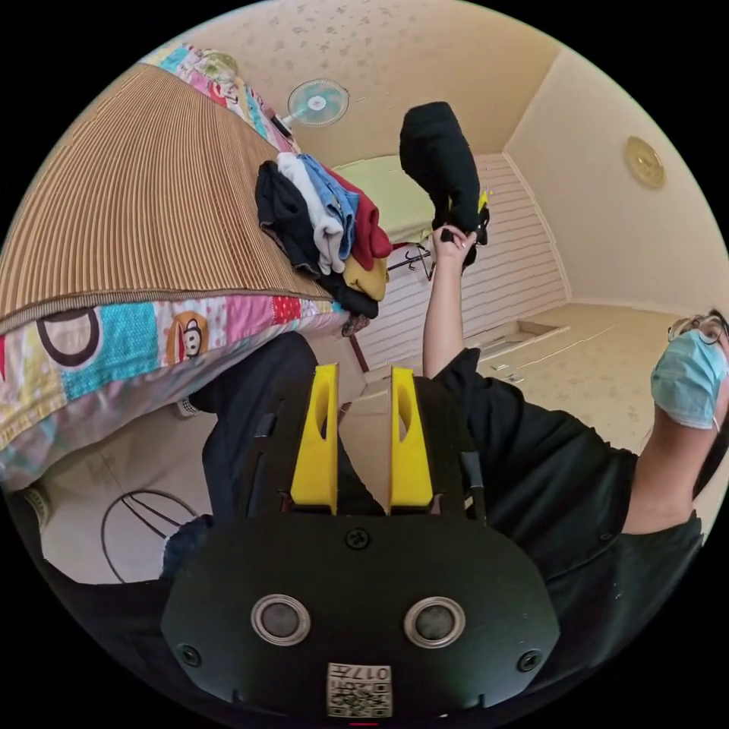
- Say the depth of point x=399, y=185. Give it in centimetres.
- Looks like 164.0cm.
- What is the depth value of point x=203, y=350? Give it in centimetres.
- Somewhere near 23.8cm.
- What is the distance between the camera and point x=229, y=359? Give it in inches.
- Its depth is about 13.1in.
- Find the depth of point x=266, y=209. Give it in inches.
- I'd say 16.0in.
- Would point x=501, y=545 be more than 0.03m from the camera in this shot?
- Yes
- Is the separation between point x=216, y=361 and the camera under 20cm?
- No
